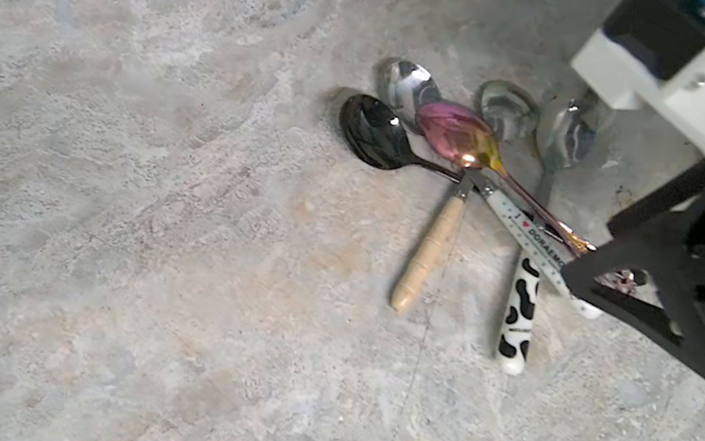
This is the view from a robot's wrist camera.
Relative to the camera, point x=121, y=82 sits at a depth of 33 cm.
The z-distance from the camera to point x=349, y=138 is 36 cm.
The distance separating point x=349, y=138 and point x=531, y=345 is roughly 15 cm.
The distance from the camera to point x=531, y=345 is 38 cm.
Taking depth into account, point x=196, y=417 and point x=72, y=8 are 25 cm apart.
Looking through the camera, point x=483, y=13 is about 42 cm away.
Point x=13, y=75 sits 32 cm from the camera.
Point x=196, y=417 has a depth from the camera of 31 cm.
